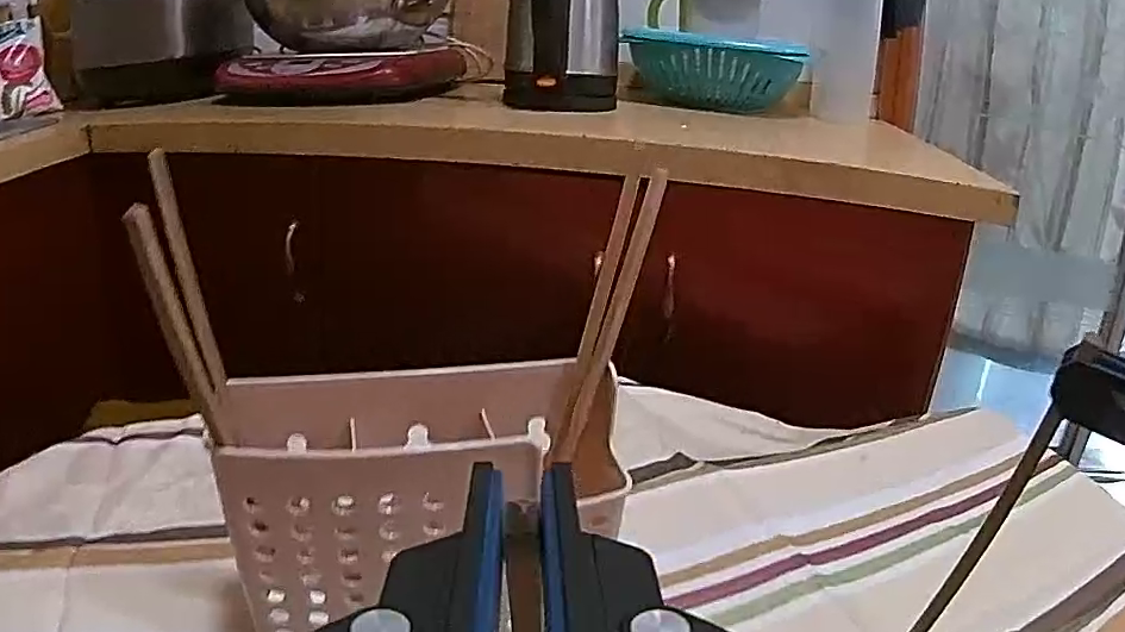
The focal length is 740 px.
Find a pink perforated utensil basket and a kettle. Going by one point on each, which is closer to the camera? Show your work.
Pink perforated utensil basket: at (342, 474), depth ≈ 27.8 cm
Kettle: at (560, 39), depth ≈ 84.4 cm
Depths: 27.8 < 84.4
Closer to the camera: pink perforated utensil basket
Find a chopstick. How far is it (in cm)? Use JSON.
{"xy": [137, 217], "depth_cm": 20.7}
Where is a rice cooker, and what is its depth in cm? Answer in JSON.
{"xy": [156, 23], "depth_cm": 91.7}
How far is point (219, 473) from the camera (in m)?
0.27
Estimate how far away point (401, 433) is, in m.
0.35
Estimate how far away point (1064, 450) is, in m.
1.38
